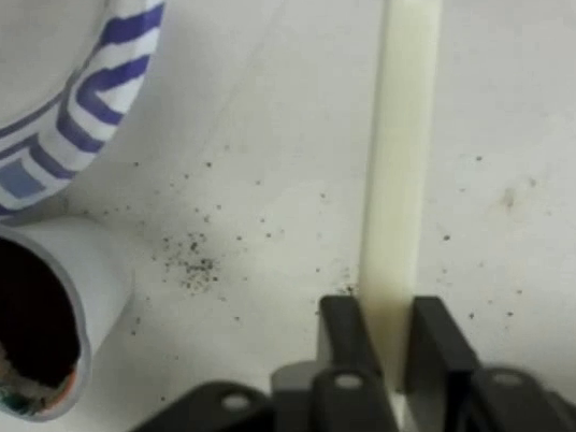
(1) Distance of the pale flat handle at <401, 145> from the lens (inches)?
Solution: Looks like 6.3 inches.
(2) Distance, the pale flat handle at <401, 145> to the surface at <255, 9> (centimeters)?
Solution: That's roughly 7.3 centimeters.
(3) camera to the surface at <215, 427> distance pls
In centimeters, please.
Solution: The camera is 11.1 centimeters from the surface at <215, 427>.
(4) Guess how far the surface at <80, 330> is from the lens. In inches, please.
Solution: The surface at <80, 330> sits about 7.8 inches away.
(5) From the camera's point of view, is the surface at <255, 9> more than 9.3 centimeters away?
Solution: yep
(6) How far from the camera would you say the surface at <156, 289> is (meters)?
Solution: The surface at <156, 289> sits about 0.240 meters away.
